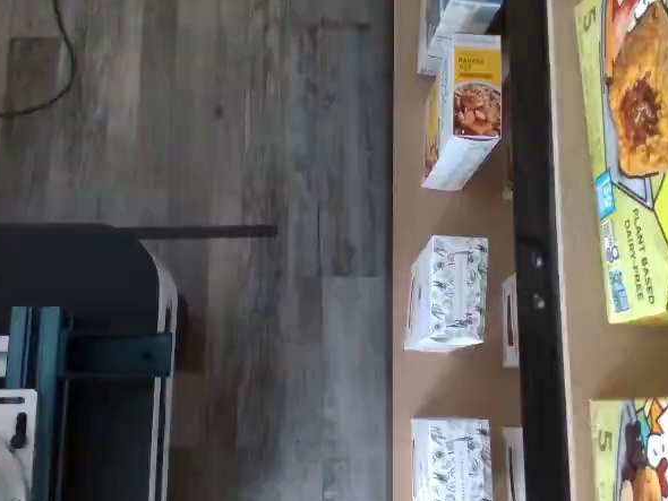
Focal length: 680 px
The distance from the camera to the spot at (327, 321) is 40.1 inches.
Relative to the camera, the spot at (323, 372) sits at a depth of 39.5 inches.
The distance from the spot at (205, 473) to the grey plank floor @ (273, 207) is 15.9 inches.
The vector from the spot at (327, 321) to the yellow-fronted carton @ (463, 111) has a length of 15.3 inches.
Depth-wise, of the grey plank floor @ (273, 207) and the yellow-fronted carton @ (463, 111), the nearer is the yellow-fronted carton.
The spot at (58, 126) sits 42.7 inches from the camera.
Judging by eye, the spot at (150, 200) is 41.7 inches from the camera.
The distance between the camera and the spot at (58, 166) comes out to 42.2 inches.
